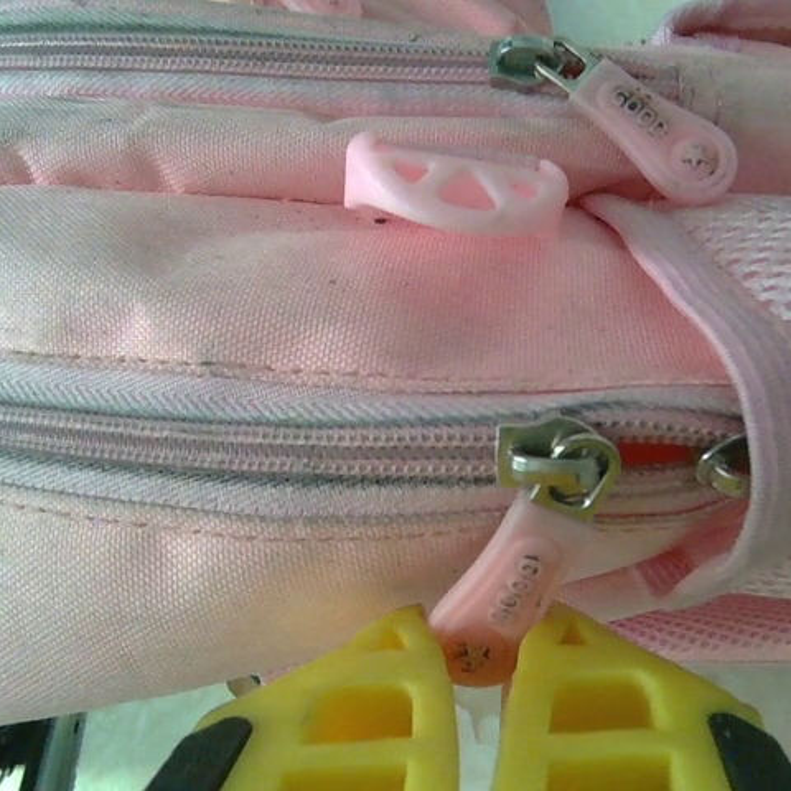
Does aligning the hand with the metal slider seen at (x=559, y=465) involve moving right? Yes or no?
yes
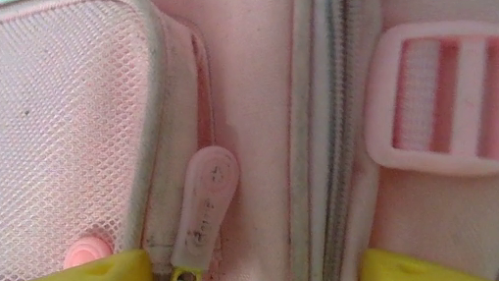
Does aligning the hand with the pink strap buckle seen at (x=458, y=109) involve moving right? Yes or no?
yes
